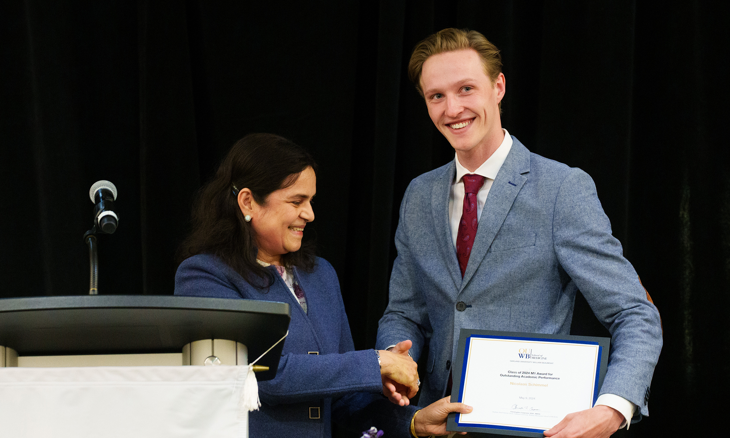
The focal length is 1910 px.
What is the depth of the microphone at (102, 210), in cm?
335.9
